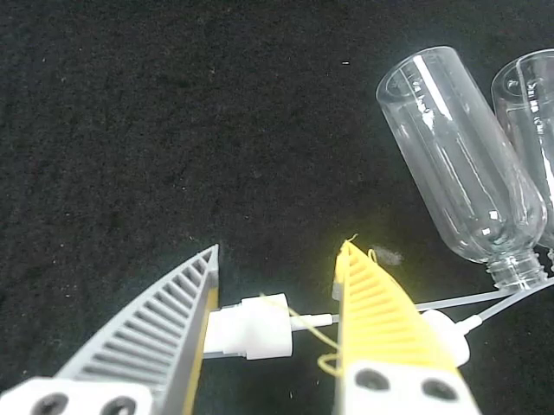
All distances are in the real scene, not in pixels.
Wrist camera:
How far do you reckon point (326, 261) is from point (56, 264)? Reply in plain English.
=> They're about 111 millimetres apart.
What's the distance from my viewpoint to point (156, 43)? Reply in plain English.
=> The camera is 206 millimetres from point (156, 43).
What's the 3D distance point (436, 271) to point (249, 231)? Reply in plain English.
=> ~86 millimetres
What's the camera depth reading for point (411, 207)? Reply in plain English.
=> 189 millimetres.
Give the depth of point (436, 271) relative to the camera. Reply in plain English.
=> It's roughly 178 millimetres from the lens.
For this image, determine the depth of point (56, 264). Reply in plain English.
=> I'd estimate 158 millimetres.
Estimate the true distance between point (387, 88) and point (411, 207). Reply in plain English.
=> roughly 57 millimetres
